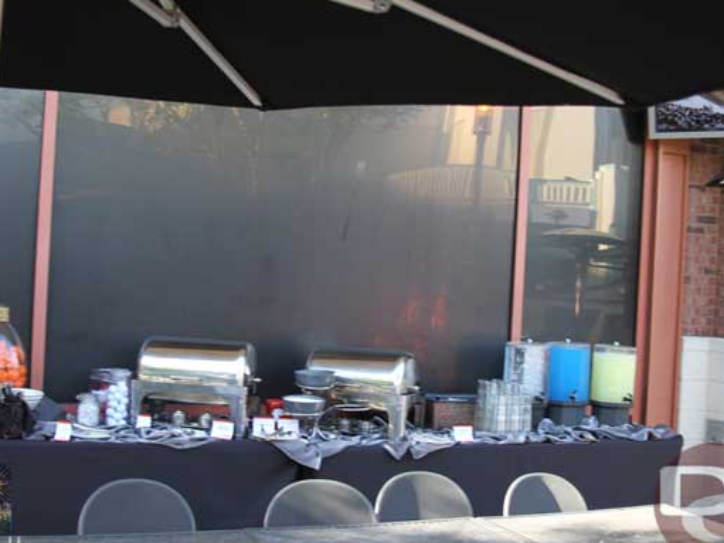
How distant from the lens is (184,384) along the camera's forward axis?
432 centimetres

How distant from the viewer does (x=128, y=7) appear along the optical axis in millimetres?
2586

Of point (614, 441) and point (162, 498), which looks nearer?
point (162, 498)

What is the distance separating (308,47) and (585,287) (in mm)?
3644

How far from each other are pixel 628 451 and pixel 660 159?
2.02 metres

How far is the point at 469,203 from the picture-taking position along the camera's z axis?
5546 millimetres

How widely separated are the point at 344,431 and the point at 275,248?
1158 mm

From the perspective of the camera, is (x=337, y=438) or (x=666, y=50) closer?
(x=666, y=50)

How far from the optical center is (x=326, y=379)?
14.9 feet

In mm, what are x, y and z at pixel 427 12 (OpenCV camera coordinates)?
(164, -651, 2387)

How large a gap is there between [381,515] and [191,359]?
1385 mm

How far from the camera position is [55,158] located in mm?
4764

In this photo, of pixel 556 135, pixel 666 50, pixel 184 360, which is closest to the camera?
pixel 666 50

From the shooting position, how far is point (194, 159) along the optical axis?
16.6 feet

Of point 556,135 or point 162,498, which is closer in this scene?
point 162,498

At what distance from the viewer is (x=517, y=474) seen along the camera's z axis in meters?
4.66

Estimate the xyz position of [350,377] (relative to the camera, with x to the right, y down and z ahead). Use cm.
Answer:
(-6, 52, 461)

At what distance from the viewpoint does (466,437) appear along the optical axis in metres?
4.66

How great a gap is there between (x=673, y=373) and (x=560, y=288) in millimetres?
1013

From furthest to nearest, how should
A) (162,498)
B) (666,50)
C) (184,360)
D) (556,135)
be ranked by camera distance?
(556,135), (184,360), (162,498), (666,50)

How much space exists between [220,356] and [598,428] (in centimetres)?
208

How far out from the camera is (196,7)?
2.57m

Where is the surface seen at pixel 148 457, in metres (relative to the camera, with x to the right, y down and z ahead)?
(-0.93, 0.80, 4.10)
